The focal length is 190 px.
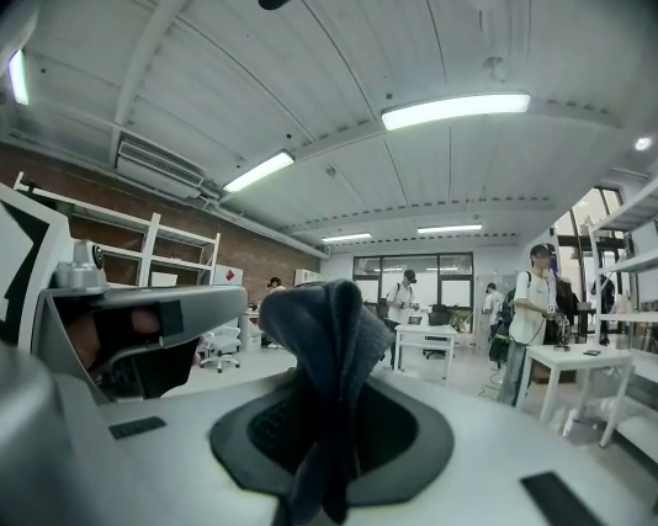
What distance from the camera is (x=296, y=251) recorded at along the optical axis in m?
5.314

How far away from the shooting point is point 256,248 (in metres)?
4.176

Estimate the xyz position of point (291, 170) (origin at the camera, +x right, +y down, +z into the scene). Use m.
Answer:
(-0.556, -1.370, 2.591)

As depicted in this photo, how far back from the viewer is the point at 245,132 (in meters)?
1.866

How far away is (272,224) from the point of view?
4697 millimetres

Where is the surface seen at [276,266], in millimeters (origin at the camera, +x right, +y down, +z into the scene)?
(-1345, 85, 4668)

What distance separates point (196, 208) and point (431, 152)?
386.2 cm

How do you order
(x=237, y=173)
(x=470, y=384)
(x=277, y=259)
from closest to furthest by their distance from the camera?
(x=470, y=384) → (x=237, y=173) → (x=277, y=259)

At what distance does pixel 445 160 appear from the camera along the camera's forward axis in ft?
6.558

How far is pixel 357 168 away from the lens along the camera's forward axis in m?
2.456

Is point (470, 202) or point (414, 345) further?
point (470, 202)

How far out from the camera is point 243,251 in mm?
3869

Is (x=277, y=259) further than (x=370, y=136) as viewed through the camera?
Yes

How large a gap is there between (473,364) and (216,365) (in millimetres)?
4396

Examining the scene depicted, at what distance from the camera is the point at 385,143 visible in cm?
194.8

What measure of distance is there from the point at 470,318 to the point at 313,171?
5004 mm

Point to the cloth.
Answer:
[323,327]

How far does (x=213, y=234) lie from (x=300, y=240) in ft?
7.967
